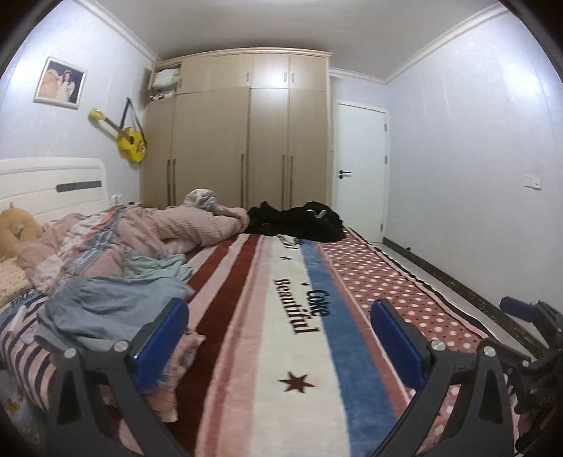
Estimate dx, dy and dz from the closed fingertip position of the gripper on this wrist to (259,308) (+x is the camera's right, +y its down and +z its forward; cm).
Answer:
(-5.4, 15.2, 40.8)

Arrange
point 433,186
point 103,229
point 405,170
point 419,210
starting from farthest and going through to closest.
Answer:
point 405,170
point 419,210
point 433,186
point 103,229

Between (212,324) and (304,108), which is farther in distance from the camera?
(304,108)

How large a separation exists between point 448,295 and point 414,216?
1128 millimetres

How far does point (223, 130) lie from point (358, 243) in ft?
5.889

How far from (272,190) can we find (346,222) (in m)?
1.289

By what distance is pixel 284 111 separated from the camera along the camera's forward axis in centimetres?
200.8

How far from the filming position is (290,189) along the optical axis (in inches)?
87.62

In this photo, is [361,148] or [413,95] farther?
[361,148]

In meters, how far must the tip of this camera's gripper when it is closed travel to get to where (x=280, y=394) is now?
0.262

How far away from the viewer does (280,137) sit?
2.081m

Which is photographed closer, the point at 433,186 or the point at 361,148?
the point at 433,186

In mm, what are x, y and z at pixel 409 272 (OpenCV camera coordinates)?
(515, 142, 739)

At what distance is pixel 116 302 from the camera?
0.928 ft

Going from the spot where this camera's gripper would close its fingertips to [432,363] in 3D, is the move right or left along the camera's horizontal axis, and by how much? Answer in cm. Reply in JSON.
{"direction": "right", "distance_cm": 5.7}

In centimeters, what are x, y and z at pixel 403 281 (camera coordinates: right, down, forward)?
(42.1, 15.3, 64.3)

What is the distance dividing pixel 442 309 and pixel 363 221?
266.1 cm

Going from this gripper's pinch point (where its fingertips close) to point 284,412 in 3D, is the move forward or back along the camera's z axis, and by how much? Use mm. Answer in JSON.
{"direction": "forward", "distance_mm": 112}

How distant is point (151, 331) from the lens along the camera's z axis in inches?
3.03

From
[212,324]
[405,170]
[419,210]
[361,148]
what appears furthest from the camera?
[361,148]

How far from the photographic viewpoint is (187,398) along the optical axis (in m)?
0.249

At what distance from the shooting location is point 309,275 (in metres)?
0.737

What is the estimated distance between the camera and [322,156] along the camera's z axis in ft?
7.085

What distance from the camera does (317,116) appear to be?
2038mm

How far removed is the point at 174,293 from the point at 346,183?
2.837 metres

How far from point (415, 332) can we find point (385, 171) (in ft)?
10.612

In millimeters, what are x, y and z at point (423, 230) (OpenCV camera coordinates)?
(1635, -75, 2079)
